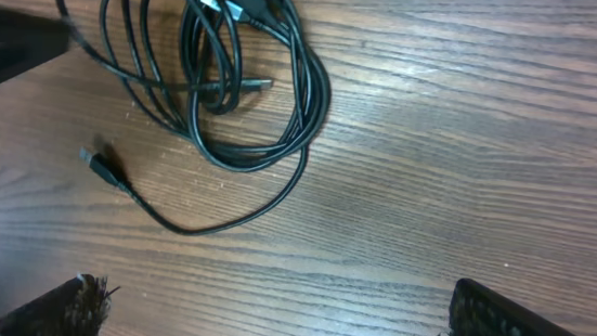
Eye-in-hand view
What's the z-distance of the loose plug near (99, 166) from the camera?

About 28.1 centimetres.

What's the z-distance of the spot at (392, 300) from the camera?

About 24.4 centimetres.

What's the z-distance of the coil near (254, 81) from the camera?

About 24.3 centimetres.

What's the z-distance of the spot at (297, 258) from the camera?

About 25.7 centimetres.

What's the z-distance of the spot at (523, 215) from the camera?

About 21.7 centimetres.

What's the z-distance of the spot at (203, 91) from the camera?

About 24.7 centimetres.

